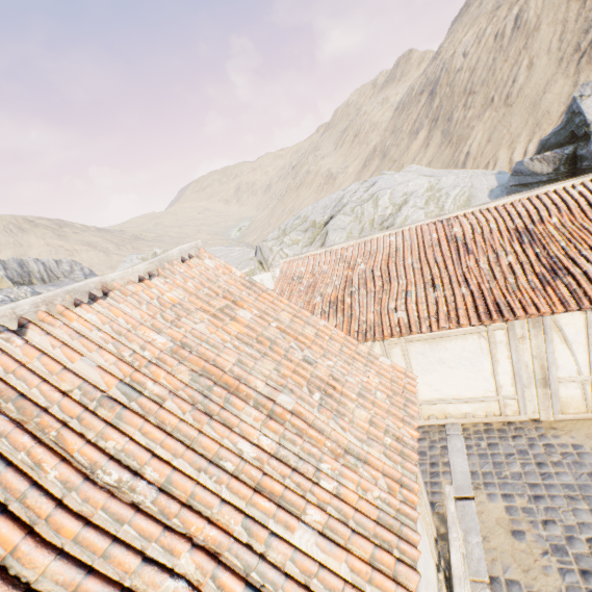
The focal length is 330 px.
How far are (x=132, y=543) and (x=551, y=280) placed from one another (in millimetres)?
7413

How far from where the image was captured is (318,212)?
2257 centimetres

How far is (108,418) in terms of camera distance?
9.08 feet

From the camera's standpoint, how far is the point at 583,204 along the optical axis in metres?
7.43

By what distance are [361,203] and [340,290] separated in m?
13.7

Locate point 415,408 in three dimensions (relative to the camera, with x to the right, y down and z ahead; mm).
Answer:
(1708, 1606, 4670)

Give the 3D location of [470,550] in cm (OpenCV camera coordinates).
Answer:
(289, 421, 532)

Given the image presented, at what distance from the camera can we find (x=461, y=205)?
1983 centimetres

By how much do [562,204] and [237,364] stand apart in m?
8.44

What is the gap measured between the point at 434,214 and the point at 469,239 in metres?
11.4

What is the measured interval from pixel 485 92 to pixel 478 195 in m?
29.8

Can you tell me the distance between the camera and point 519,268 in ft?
22.3

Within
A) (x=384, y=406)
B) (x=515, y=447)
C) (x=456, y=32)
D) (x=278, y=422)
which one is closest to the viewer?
(x=278, y=422)

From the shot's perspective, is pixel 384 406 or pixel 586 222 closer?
pixel 384 406

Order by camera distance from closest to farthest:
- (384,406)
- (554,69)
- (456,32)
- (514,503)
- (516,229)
(384,406)
(514,503)
(516,229)
(554,69)
(456,32)

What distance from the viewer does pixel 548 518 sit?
5.45 metres

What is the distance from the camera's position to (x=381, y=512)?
3067 mm

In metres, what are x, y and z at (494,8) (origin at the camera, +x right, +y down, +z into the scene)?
(28.65, -41.24, 48.78)

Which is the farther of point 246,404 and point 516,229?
point 516,229

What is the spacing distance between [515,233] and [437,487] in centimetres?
583

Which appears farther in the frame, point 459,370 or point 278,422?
point 459,370

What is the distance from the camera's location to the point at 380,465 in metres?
3.55

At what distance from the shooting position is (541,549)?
5.07 metres
